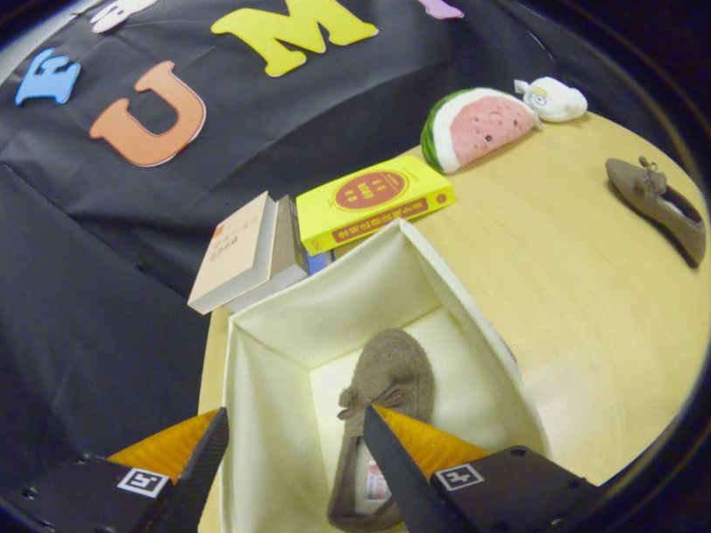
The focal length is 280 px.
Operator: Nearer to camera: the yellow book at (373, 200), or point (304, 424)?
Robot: point (304, 424)
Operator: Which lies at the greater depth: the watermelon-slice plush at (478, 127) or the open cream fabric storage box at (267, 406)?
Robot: the watermelon-slice plush
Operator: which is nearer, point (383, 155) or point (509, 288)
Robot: point (509, 288)
